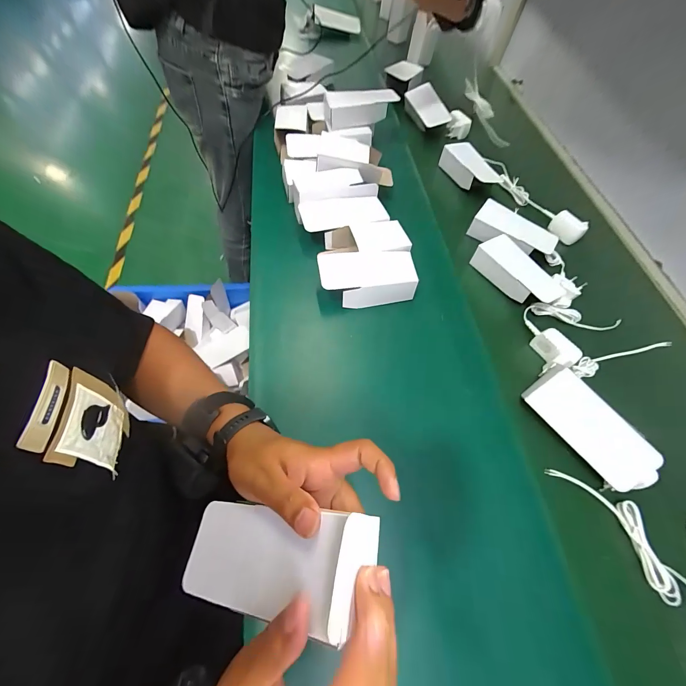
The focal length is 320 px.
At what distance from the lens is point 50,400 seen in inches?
8.27

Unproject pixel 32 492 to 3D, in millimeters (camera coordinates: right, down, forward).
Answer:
(-197, 95, 201)

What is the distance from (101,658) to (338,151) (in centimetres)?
75.0

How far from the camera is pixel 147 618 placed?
0.997 ft

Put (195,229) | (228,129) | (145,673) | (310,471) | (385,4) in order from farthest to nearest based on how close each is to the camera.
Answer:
(195,229)
(385,4)
(228,129)
(145,673)
(310,471)

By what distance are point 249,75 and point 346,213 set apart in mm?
370

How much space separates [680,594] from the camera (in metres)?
0.345

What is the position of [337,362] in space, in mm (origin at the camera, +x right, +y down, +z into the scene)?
(-12, 41, 678)

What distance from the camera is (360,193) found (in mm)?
552

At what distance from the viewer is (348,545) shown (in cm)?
19.1

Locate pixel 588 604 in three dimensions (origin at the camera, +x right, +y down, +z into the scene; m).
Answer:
(0.249, 0.265, 0.321)

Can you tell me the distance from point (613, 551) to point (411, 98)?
966 millimetres

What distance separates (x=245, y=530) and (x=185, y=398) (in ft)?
0.561

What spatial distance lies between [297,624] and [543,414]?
37.6 cm

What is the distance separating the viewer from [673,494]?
1.339ft

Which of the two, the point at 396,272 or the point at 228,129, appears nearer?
the point at 396,272

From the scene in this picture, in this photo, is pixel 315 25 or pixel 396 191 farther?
pixel 315 25

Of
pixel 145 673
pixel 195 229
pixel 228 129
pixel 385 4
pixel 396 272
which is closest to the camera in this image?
pixel 145 673

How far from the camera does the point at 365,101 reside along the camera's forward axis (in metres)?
0.642

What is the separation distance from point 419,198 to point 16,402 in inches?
25.79

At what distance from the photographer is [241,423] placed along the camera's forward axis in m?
0.292

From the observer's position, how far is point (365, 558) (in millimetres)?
202

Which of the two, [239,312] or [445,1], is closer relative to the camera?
[445,1]
